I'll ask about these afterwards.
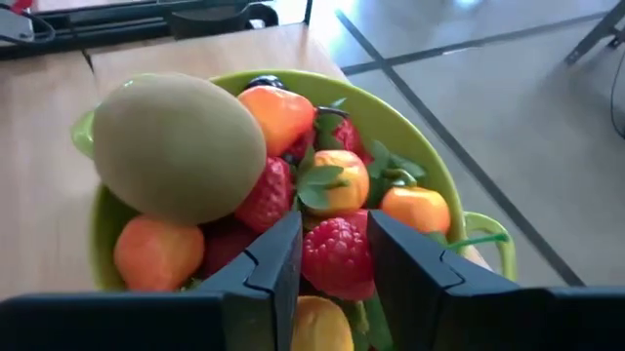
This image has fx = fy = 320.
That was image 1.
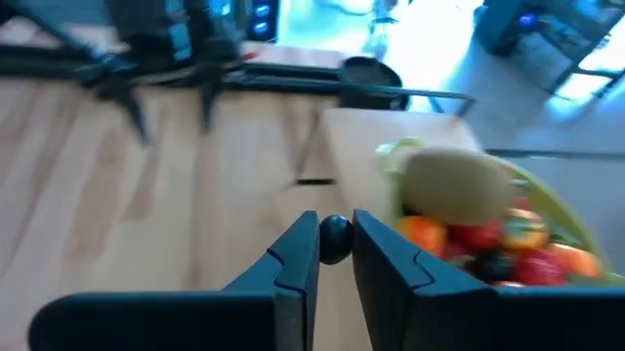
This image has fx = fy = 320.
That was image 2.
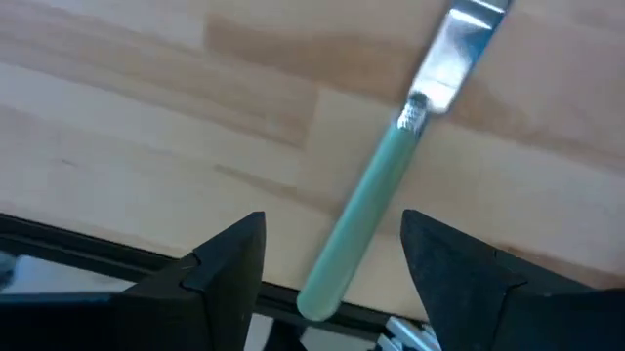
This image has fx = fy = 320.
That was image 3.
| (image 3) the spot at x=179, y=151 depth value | 14.6 cm |
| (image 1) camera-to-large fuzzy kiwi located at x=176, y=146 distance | 9.3 cm |
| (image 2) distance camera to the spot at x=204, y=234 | 41.2 cm |
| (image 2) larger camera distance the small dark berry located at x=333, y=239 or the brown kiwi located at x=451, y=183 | the brown kiwi |
